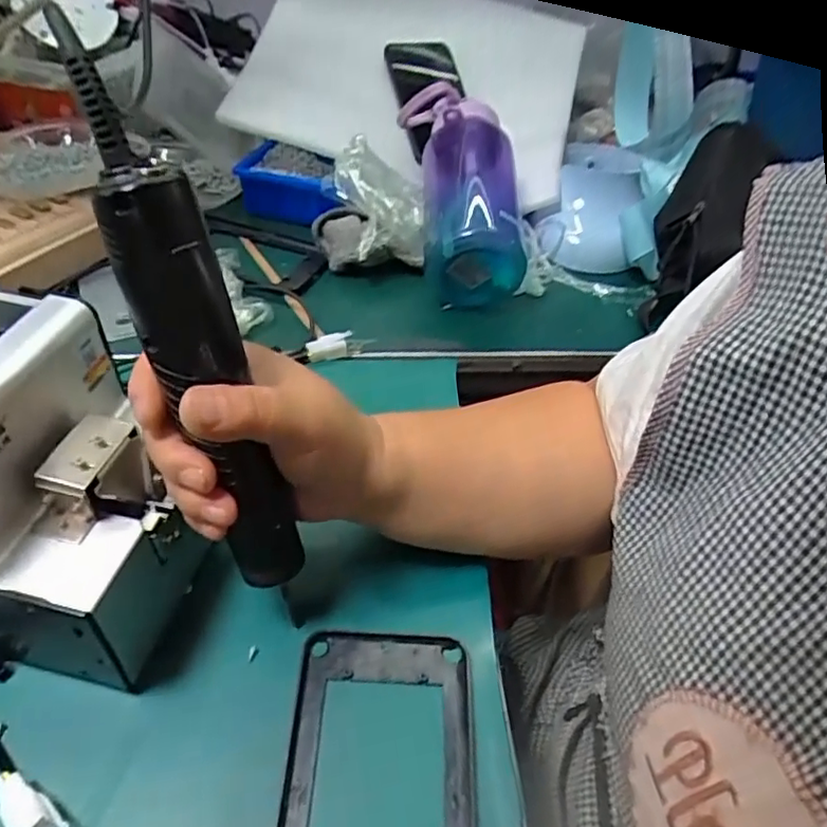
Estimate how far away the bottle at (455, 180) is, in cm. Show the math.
Edges: (442, 81), (488, 305)
Real size parallel to the image plane ≈ 20.7 cm
Apparent size = √((488 - 442)² + (305 - 81)²) = 229 px
Focal length ≈ 650 px
Distance = focal length · real size / apparent size = 650 · 20.7 / 229 = 58.8 cm
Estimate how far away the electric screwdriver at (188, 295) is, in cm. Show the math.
Edges: (56, 3), (262, 586)
Real size parallel to the image plane ≈ 24.9 cm
Apparent size = √((262 - 56)² + (586 - 3)²) = 618 px
Distance = focal length · real size / apparent size = 650 · 24.9 / 618 = 26.2 cm
